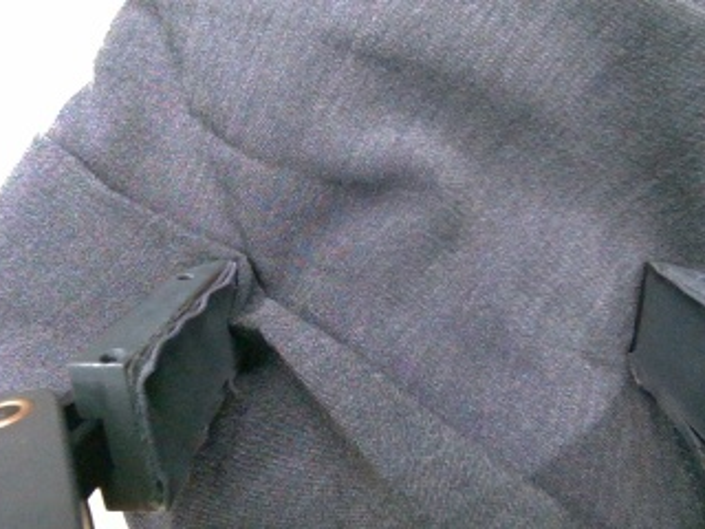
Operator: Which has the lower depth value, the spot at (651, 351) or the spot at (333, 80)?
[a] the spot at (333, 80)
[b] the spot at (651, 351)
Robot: [b] the spot at (651, 351)
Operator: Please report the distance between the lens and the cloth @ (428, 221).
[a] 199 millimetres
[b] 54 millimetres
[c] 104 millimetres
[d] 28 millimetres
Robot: [c] 104 millimetres
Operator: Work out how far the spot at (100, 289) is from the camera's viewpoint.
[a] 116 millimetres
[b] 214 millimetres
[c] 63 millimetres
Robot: [a] 116 millimetres
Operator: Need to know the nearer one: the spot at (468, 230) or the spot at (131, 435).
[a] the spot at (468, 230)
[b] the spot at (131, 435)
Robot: [b] the spot at (131, 435)
